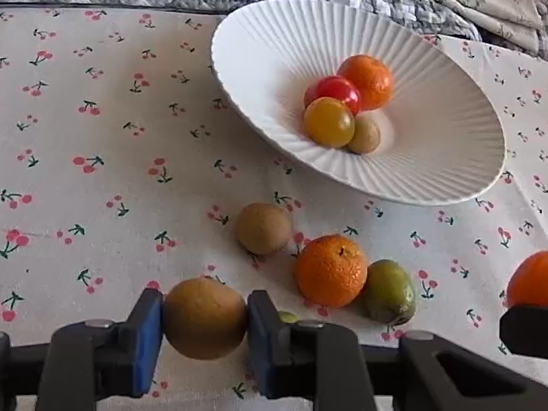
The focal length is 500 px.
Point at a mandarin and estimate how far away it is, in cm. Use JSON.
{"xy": [331, 280], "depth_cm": 23.4}
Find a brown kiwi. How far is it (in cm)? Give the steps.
Location: (204, 318)
Edge pixels: (204, 276), (204, 360)
Span in the image = 360 - 276 = 84 px
Actual span: about 2.6 cm
Distance = focal length * actual span / span in the image = 500 * 2.6 / 84 = 15.5 cm
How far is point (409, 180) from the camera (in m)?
0.283
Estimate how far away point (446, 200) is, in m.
0.255
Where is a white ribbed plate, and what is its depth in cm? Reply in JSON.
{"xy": [448, 148], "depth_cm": 31.8}
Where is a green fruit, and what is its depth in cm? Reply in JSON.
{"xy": [389, 291], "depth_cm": 23.6}
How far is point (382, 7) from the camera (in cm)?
43.9
